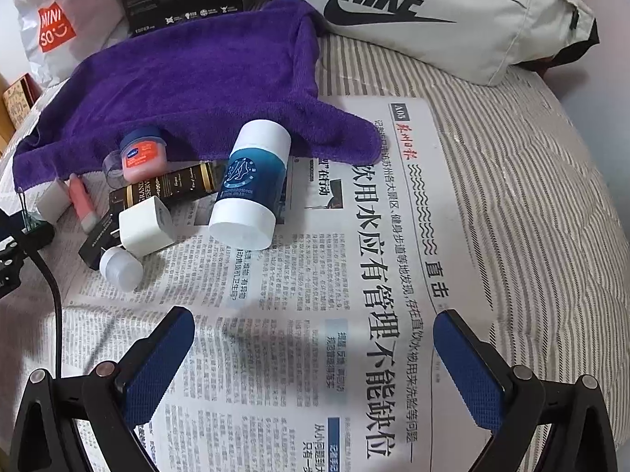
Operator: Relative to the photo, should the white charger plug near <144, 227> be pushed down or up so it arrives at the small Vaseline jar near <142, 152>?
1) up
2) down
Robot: 1
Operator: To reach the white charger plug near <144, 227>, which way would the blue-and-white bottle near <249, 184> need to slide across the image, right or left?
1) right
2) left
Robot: 2
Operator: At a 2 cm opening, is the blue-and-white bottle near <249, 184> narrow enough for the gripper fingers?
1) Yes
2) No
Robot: 2
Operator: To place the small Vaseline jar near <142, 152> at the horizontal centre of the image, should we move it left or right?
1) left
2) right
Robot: 2
